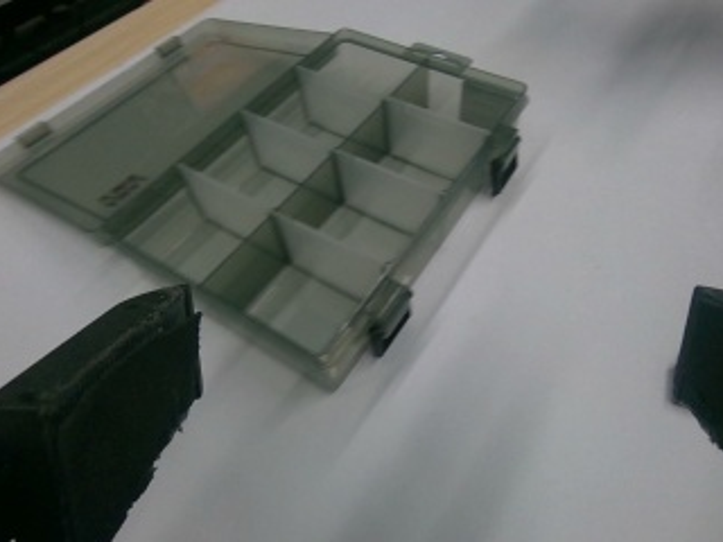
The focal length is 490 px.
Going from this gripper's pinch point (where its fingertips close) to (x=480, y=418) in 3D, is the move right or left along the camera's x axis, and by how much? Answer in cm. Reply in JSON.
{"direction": "right", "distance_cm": 3.5}

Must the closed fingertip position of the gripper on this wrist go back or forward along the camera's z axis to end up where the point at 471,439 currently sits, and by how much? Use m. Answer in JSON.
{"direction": "forward", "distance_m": 0.094}

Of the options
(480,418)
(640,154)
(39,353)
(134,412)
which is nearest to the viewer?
(134,412)

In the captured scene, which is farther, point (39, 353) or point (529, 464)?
point (39, 353)

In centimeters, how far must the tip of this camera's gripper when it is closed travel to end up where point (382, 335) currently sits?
9.8

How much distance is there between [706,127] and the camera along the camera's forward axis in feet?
0.986

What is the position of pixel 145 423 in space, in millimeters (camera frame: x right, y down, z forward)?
(-30, 22, 71)

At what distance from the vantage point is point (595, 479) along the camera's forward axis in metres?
0.193

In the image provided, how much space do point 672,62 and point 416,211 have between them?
0.250m

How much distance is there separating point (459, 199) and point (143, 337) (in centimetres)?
20.0

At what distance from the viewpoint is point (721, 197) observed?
0.268 meters

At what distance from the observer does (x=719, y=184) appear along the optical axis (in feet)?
0.897

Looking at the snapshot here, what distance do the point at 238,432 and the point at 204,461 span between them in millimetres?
18

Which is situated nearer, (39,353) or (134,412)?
(134,412)

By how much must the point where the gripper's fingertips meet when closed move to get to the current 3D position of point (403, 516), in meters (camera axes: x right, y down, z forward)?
(0.000, 0.090, 0.080)

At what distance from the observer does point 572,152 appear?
29.7 centimetres

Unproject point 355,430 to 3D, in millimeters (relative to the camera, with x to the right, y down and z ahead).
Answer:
(-2, 69, 214)

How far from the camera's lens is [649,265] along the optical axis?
0.809 ft

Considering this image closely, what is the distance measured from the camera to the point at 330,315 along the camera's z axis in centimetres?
24.4

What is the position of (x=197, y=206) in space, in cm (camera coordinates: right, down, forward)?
(-9.0, -3.6, 27.9)

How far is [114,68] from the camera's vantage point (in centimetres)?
40.4

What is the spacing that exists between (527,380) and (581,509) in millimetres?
55

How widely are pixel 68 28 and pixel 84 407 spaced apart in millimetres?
2178

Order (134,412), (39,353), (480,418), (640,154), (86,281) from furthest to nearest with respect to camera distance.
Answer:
(640,154) → (86,281) → (39,353) → (480,418) → (134,412)

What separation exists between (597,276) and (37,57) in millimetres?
1993

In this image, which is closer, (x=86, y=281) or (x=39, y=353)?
(x=39, y=353)

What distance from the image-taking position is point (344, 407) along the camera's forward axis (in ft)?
0.720
